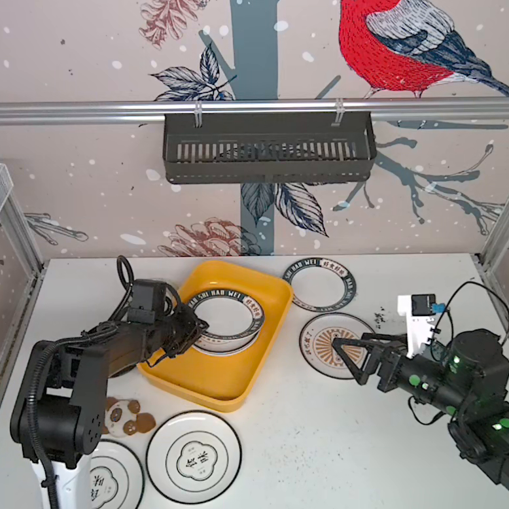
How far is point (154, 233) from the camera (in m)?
1.206
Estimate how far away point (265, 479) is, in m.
0.872
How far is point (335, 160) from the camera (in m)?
0.938
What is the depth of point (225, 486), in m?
0.848
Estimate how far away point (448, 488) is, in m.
0.858
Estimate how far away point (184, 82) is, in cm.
93.2
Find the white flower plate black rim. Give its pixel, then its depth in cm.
(193, 456), 89.3 cm
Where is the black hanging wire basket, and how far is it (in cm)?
(337, 146), 95.4 cm
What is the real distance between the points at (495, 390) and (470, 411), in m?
0.040
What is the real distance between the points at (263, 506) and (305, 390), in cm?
24.9
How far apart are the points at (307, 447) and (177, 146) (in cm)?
64.5
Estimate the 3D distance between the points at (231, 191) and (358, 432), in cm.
60.2
